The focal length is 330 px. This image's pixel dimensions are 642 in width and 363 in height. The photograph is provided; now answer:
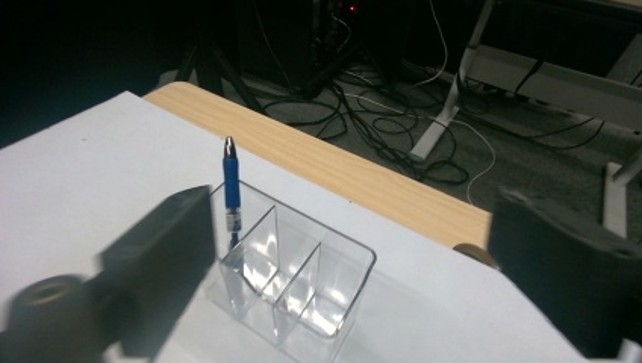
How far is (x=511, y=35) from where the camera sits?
1.595 m

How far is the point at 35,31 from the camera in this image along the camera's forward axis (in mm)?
901

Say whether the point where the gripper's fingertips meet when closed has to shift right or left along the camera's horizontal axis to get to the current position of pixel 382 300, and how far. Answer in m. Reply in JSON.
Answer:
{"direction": "right", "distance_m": 0.048}

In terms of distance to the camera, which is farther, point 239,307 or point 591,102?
point 591,102

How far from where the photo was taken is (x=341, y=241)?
230 mm

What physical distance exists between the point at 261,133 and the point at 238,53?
4.020 ft

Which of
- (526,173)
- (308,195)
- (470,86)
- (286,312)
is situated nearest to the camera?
(286,312)

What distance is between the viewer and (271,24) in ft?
4.738

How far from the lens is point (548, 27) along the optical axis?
151.3 centimetres

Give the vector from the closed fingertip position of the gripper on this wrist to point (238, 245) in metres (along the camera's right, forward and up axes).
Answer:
(-0.065, 0.114, -0.038)

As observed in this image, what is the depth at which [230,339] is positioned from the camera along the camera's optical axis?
270 mm

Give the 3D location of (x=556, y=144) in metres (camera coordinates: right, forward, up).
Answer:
(1.127, 1.559, 0.174)

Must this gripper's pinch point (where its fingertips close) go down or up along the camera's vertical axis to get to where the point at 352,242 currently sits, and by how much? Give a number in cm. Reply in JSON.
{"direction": "down", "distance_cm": 3.6}

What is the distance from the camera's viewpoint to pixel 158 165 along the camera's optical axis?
41.0 centimetres

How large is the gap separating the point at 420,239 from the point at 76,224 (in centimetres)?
36.1

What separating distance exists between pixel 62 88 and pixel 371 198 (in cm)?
109.5

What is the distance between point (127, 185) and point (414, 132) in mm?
1363

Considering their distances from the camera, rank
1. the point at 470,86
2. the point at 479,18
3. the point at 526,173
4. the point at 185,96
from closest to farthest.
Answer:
the point at 185,96, the point at 479,18, the point at 526,173, the point at 470,86

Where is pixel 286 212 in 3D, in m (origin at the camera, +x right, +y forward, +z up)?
(-0.025, 0.244, -0.023)

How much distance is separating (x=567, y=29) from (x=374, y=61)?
2.883 ft

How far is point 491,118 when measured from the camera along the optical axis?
1684mm

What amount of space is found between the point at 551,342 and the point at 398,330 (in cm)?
13.2

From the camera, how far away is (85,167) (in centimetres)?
40.0

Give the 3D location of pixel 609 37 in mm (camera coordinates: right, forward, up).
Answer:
(1288, 1460, 642)

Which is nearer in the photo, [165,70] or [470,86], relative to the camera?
[165,70]

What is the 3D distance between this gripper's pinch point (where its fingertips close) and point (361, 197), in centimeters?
31.1

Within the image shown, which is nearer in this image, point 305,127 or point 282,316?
point 282,316
